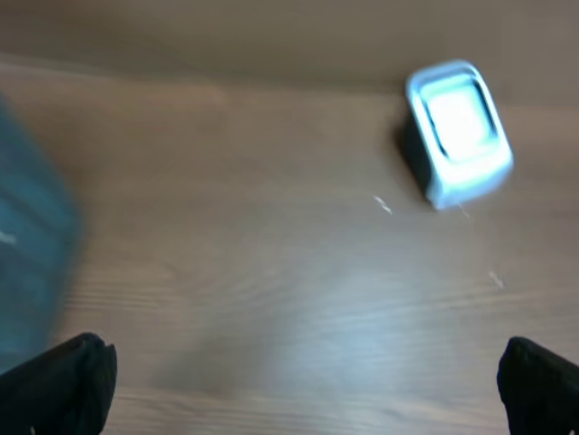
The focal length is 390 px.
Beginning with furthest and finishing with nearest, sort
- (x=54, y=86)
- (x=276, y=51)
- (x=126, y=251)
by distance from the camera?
(x=54, y=86)
(x=276, y=51)
(x=126, y=251)

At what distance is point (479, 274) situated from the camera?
423 mm

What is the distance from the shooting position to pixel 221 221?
1.457 feet

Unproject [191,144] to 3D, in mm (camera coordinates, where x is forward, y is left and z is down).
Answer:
(483, 120, -89)

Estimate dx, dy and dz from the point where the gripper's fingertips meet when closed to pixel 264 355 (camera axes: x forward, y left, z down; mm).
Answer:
(294, 25, 103)

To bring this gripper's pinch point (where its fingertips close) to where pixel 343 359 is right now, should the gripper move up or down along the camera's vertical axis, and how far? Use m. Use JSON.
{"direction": "down", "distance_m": 0.107}

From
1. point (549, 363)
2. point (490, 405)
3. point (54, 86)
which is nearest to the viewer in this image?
point (549, 363)

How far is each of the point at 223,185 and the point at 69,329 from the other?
0.219m

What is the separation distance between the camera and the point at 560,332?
1.313 feet

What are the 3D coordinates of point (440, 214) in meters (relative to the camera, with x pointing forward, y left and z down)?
(0.450, -0.176, -0.004)

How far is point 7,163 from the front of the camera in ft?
0.929

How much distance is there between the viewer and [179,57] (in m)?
0.503

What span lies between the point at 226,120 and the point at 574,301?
1.480 ft

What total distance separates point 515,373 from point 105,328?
39.7 cm

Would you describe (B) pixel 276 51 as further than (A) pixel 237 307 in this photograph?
Yes

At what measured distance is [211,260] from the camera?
16.80 inches

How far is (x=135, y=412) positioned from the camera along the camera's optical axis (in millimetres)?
367

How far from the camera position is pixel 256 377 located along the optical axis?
1.251 feet

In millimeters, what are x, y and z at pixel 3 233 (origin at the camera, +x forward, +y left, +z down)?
(284, 207, 12)

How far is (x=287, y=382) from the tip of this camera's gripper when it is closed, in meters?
0.311

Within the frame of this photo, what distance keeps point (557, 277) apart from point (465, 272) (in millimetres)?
104

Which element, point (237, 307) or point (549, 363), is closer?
point (549, 363)

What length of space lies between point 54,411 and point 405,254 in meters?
0.394

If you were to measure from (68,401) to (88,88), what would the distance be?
20.73 inches

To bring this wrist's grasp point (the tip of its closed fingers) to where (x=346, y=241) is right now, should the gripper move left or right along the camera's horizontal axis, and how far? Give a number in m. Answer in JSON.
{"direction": "right", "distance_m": 0.063}

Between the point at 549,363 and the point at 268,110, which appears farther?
the point at 268,110

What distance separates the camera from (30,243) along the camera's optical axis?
322mm
